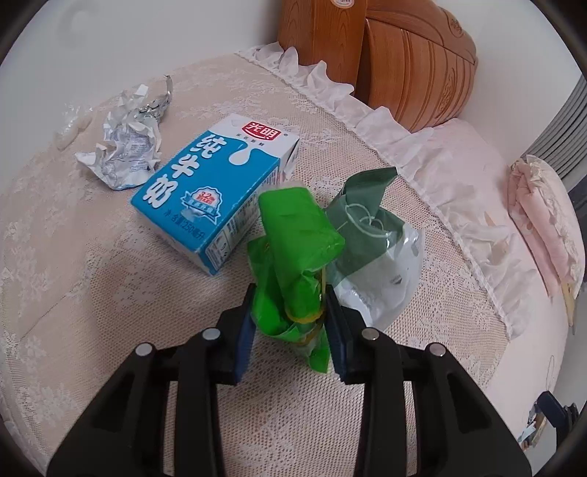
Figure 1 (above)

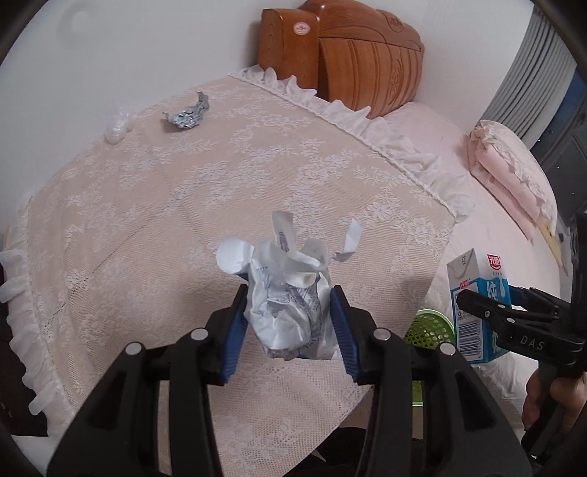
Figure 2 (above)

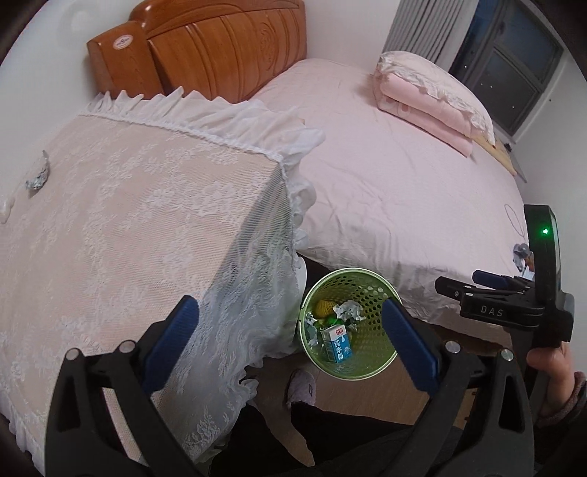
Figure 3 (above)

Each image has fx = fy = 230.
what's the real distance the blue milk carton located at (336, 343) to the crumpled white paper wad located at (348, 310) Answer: Straight-line distance, the blue milk carton located at (336, 343) to the crumpled white paper wad located at (348, 310): 108 mm.
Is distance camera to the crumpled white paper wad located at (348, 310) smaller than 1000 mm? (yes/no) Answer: Yes.
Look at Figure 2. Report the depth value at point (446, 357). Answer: As far as I can tell, point (446, 357) is 61 mm from the camera.
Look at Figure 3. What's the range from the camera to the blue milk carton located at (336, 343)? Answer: Looking through the camera, the blue milk carton located at (336, 343) is about 608 mm away.
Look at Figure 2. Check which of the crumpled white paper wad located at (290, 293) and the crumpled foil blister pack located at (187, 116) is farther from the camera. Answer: Of the crumpled white paper wad located at (290, 293) and the crumpled foil blister pack located at (187, 116), the more distant from the viewpoint is the crumpled foil blister pack.
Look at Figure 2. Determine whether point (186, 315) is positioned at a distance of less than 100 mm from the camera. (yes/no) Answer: No.
